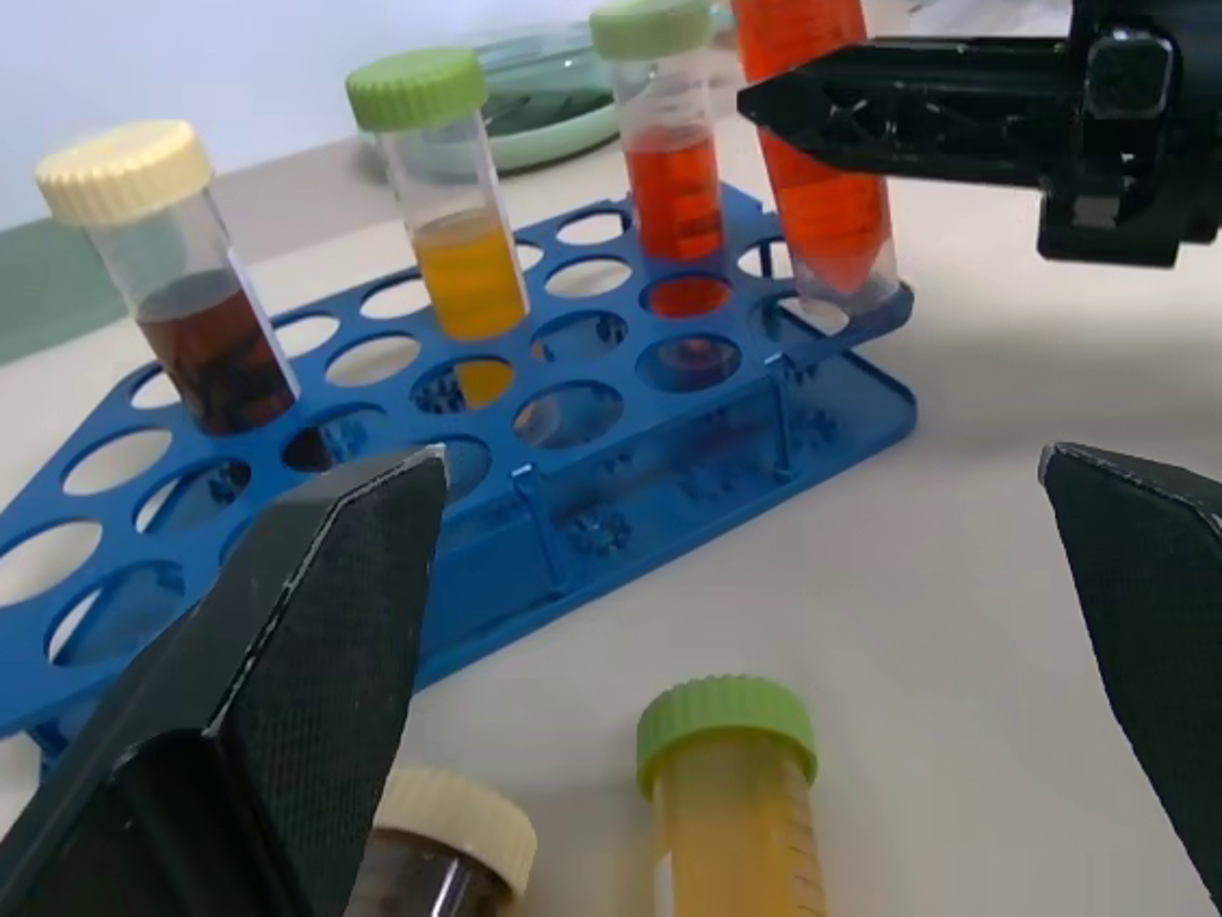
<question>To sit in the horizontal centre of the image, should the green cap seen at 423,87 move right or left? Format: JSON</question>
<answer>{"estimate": "right"}</answer>
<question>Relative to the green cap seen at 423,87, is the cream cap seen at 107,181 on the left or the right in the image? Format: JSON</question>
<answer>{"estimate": "left"}</answer>
